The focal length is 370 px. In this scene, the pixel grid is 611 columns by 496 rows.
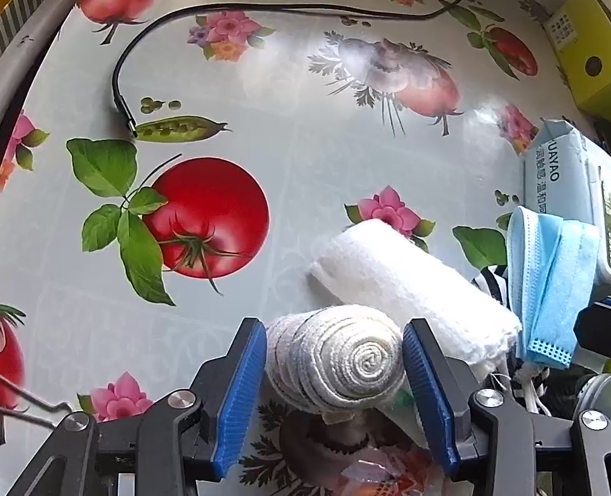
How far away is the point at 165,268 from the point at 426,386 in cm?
14.1

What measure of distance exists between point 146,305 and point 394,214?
151mm

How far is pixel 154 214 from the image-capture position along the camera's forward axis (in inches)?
7.31

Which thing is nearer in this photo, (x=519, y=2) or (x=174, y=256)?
(x=174, y=256)

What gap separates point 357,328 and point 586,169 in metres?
0.21

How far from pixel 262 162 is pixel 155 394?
0.458 ft

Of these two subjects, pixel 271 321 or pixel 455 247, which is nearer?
pixel 271 321

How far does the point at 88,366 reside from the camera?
0.16 metres

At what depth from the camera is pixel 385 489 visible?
0.15 metres

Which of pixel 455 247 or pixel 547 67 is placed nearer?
pixel 455 247

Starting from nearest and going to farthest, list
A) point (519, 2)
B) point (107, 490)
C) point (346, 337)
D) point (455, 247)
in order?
point (107, 490) → point (346, 337) → point (455, 247) → point (519, 2)

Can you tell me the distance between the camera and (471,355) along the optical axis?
0.13 meters

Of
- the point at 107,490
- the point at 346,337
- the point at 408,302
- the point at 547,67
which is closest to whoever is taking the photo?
the point at 107,490

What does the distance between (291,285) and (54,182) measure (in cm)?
15.0

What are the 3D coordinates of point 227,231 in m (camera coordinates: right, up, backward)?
(-0.042, 0.009, -0.193)

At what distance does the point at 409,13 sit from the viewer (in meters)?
0.27

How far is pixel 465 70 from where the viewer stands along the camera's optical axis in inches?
10.66

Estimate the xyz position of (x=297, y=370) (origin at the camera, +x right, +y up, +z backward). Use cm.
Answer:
(-0.3, -4.1, -11.9)

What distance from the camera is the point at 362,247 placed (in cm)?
18.1

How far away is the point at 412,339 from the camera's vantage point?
4.27 inches

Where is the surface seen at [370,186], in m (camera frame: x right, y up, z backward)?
(0.039, 0.037, -0.219)

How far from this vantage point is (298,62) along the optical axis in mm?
229

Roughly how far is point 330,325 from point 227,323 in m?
0.08
